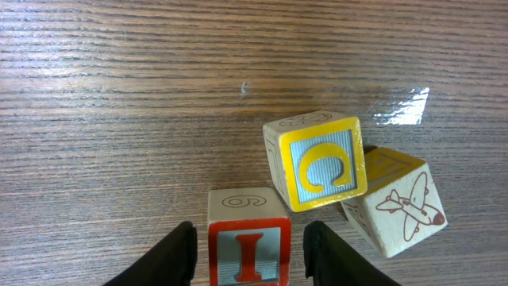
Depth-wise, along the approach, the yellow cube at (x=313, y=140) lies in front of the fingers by 0.3 in.
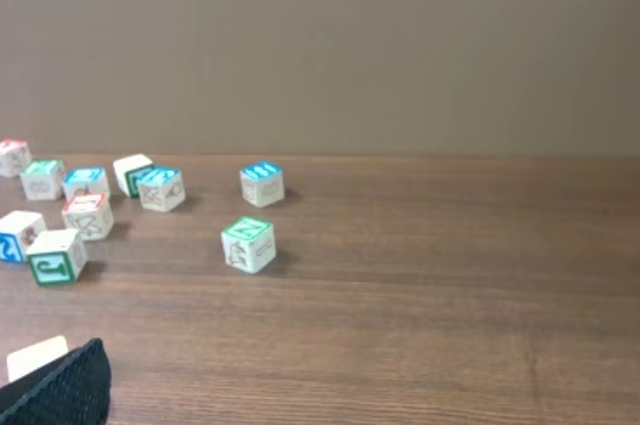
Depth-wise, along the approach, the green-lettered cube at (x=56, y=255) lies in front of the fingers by 11.0 in.
